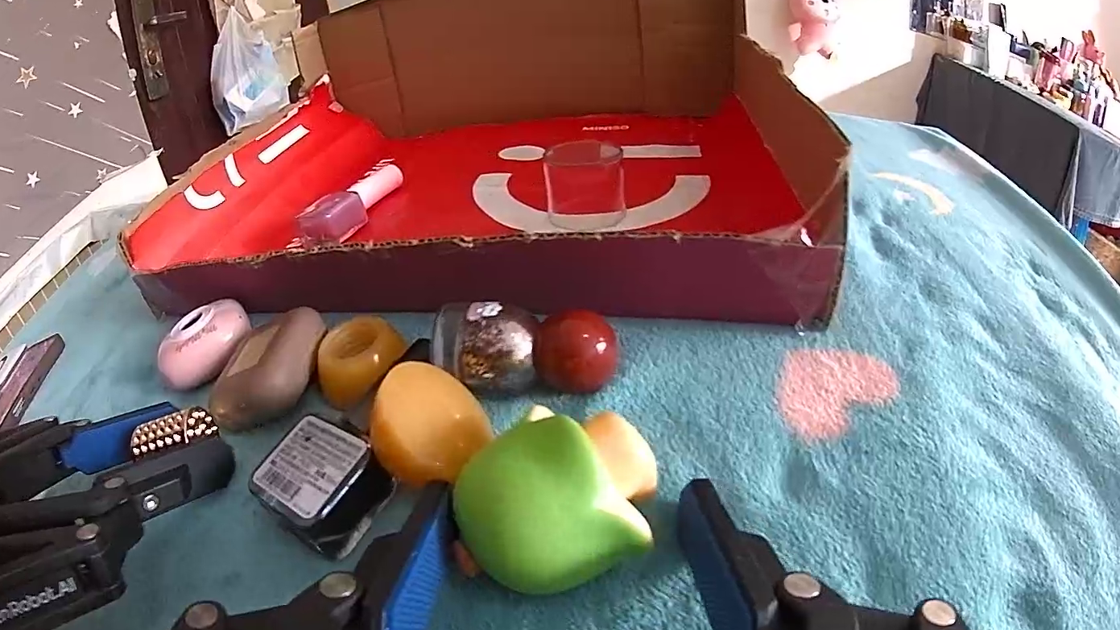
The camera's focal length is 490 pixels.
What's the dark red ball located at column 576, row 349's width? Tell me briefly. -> Around 26 mm, I'd say.
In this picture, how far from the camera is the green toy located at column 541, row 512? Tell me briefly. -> 97 mm or so.
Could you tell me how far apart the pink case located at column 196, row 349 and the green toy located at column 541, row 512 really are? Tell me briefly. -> About 174 mm.
